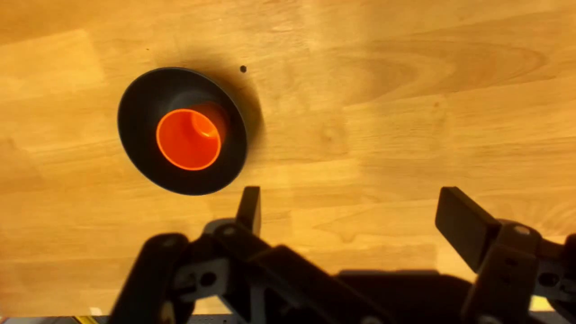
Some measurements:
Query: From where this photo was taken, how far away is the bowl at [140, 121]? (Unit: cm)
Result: about 45 cm
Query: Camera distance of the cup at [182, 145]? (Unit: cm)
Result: about 45 cm
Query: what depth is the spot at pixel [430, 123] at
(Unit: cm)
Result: about 43 cm
